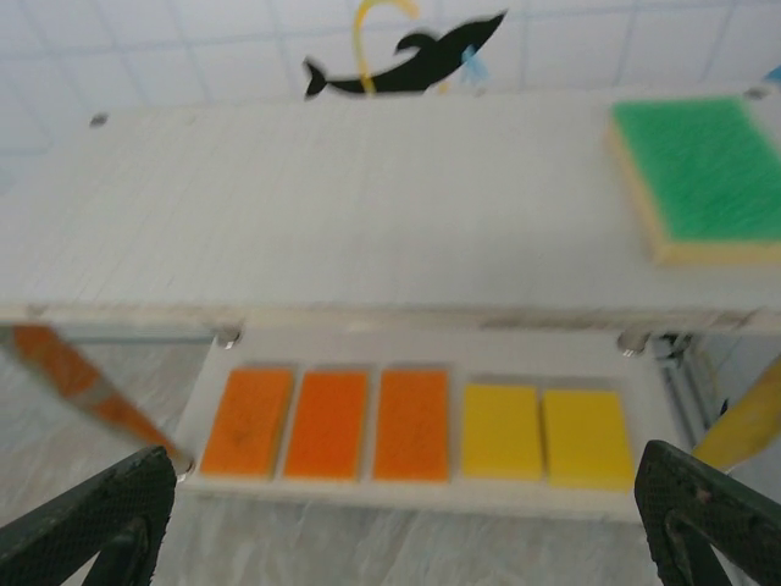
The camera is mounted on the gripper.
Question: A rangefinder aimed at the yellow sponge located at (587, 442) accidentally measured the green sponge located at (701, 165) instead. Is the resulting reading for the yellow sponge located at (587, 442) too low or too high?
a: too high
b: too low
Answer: b

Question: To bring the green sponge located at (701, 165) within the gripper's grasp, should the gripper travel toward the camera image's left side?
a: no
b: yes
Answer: a

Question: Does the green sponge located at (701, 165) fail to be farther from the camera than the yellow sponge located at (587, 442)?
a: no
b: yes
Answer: b

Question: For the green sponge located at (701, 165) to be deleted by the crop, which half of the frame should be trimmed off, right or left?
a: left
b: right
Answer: b

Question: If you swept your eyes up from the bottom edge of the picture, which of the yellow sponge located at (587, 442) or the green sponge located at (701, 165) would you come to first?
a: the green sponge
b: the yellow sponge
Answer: b

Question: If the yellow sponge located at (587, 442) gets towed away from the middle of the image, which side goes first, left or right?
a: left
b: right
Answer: b

